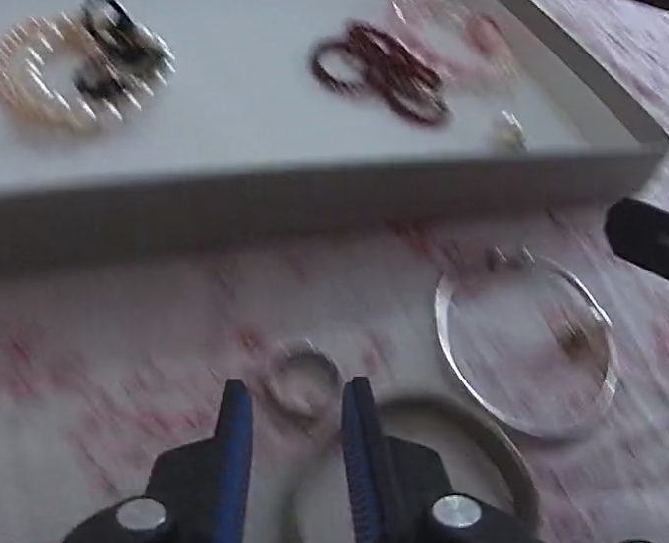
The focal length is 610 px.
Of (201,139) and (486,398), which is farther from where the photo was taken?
(201,139)

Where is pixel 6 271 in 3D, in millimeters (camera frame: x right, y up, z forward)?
(-92, -1, 153)

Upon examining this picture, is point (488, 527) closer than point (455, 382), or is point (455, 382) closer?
point (488, 527)

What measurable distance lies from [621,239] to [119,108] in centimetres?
17.2

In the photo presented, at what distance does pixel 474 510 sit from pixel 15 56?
0.231 meters

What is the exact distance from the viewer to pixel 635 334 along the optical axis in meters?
0.212

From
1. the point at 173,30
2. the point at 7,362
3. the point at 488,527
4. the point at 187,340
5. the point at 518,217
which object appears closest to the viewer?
the point at 488,527

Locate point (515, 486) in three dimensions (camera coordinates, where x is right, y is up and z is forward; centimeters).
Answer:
(5.1, -5.9, 15.6)

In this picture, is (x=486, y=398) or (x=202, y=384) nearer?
(x=202, y=384)

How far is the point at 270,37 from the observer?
0.884ft

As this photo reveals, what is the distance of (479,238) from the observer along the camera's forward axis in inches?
8.64

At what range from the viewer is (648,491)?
0.551ft

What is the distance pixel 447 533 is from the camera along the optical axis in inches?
2.97

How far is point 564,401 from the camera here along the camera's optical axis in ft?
0.599

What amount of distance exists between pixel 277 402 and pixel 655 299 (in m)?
0.166

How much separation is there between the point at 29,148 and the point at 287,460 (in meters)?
0.135

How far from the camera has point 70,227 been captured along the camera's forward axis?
0.489 ft

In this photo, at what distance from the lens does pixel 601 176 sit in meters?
0.235

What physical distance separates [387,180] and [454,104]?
110 mm

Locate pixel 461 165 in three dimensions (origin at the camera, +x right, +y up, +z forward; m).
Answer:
(0.041, 0.034, 0.192)

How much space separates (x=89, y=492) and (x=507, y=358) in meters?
0.129

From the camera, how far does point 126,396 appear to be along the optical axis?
0.146 meters

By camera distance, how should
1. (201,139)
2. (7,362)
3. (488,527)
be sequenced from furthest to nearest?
1. (201,139)
2. (7,362)
3. (488,527)
